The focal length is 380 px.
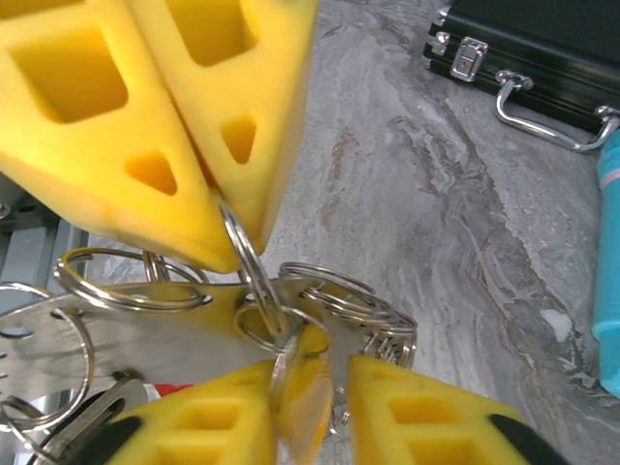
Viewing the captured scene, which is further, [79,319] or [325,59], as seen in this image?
[325,59]

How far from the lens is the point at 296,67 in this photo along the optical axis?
0.177 feet

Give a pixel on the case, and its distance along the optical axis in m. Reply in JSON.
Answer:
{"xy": [527, 44], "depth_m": 0.349}

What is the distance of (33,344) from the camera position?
0.317 ft

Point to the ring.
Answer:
[247,260]

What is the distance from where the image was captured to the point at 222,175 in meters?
0.050

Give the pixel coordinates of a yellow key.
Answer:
[301, 411]

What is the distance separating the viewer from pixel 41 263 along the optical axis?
0.250m

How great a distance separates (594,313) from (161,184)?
10.91 inches

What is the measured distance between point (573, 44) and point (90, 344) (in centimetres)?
43.9

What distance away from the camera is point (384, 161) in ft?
1.076

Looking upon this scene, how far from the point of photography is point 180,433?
6.0 centimetres

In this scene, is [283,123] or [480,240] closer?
[283,123]

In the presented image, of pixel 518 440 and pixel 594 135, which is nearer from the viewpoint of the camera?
pixel 518 440

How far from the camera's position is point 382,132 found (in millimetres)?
353

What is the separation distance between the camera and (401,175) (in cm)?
31.8

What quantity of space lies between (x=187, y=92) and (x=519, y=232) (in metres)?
0.296

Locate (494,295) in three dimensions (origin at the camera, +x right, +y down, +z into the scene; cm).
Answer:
(12.3, 4.2, 25.2)

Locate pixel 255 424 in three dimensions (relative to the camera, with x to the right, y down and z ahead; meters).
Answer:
(-0.009, 0.032, 0.062)

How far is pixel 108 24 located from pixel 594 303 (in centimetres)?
30.6
